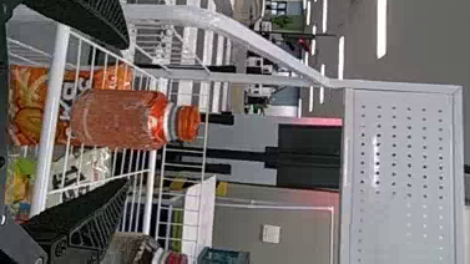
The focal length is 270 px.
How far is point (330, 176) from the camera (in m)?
1.357
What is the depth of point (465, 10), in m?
2.294
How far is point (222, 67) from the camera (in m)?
1.708
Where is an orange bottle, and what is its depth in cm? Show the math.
Location: (121, 118)
Edges: (71, 117), (198, 122)
Size in the image = √((198 − 71)² + (122 − 117)²) = 127 px
Actual size ≈ 13.4 cm
Depth = focal length × actual size / size in the image = 270 × 13.4 / 127 = 28.5 cm
